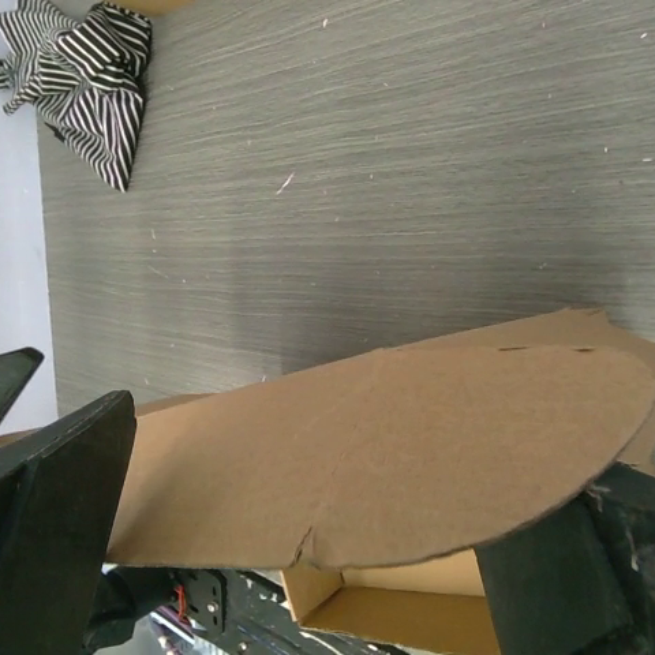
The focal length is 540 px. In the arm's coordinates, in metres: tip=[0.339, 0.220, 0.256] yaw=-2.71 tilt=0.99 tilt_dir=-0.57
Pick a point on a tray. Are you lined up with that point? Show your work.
Tray: at (408, 621)
Where the gripper would land if lowered vertically: (534, 334)
Offset right in the picture ≈ -0.071 m
Offset up in the picture ≈ -0.213 m
Picture right, in the arm's axes = (cos(yaw), sin(yaw)) = (cos(-2.71), sin(-2.71)) = (-0.908, -0.418)
Picture up, in the arm's axes = (-sin(yaw), cos(yaw)) = (0.418, -0.908)
Move = offset right × picture right + offset up × picture up = -0.071 × (-0.908, -0.418) + (-0.213) × (0.418, -0.908) = (-0.025, 0.223) m
New position = tip + move = (0.339, 0.220) + (-0.025, 0.223) = (0.314, 0.443) m
Distance to move = √((-0.025)² + 0.223²) = 0.224 m
Lined up (within 0.02 m)? 0.224 ≥ 0.02, so no
